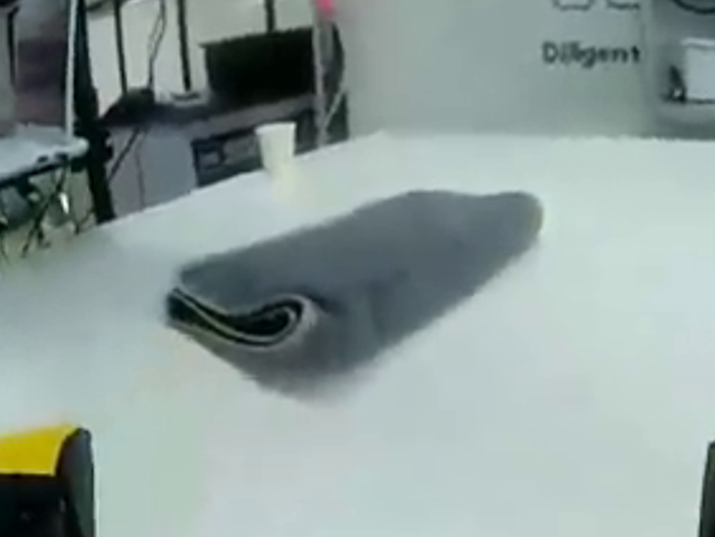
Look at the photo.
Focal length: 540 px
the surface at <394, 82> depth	2.965 metres
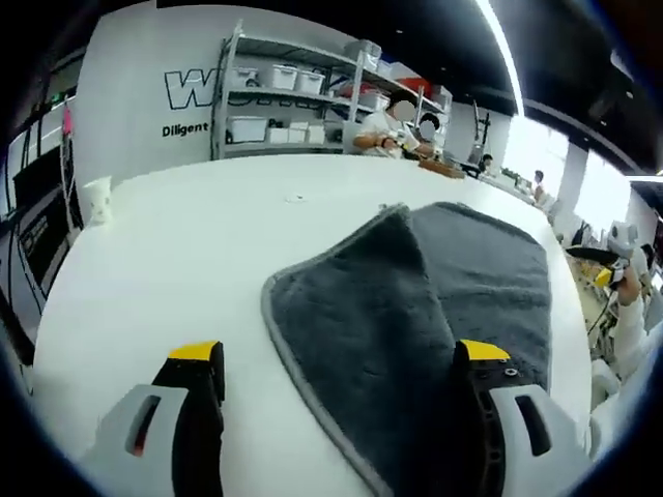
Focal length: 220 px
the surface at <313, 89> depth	1.849 metres
